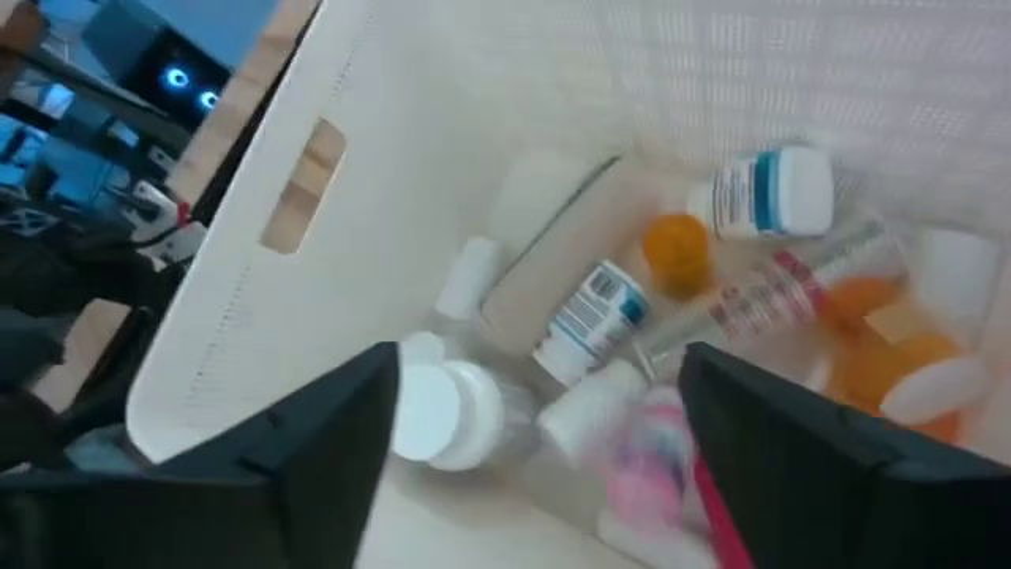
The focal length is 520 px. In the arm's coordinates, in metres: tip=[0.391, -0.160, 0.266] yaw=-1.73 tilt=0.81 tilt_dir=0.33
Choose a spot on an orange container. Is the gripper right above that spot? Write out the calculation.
Orange container: at (676, 252)
Where the gripper would land: (696, 430)
Error right in the image ≈ 0.004 m
Error up in the image ≈ 0.108 m
Image right, in the arm's axes = (cos(yaw), sin(yaw)) = (cos(-1.73), sin(-1.73)) = (-0.159, -0.987)
Image up, in the arm's axes = (-sin(yaw), cos(yaw)) = (0.987, -0.159)
Move = error right · image right + error up · image up = 0.004 · (-0.159, -0.987) + 0.108 · (0.987, -0.159) = (0.106, -0.021) m
Goal = tip + move = (0.391, -0.160) + (0.106, -0.021) = (0.497, -0.181) m
Distance to move = √(0.106² + (-0.021)²) = 0.108 m
Lined up (within 0.02 m)? 0.108 ≥ 0.02, so no
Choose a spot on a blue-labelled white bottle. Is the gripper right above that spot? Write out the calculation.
Blue-labelled white bottle: at (593, 316)
Where the gripper would land: (696, 430)
Error right in the image ≈ -0.053 m
Error up in the image ≈ 0.072 m
Image right, in the arm's axes = (cos(yaw), sin(yaw)) = (cos(-1.73), sin(-1.73)) = (-0.159, -0.987)
Image up, in the arm's axes = (-sin(yaw), cos(yaw)) = (0.987, -0.159)
Move = error right · image right + error up · image up = -0.053 · (-0.159, -0.987) + 0.072 · (0.987, -0.159) = (0.079, 0.041) m
Goal = tip + move = (0.391, -0.160) + (0.079, 0.041) = (0.470, -0.119) m
Distance to move = √(0.079² + 0.041²) = 0.089 m
Lined up (within 0.02 m)? 0.089 ≥ 0.02, so no
